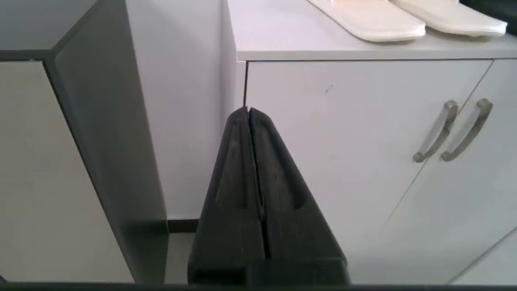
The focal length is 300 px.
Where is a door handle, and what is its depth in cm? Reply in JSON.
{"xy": [483, 104], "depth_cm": 21.9}
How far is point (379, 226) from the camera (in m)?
0.362
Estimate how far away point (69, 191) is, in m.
0.293
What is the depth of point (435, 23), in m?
0.193
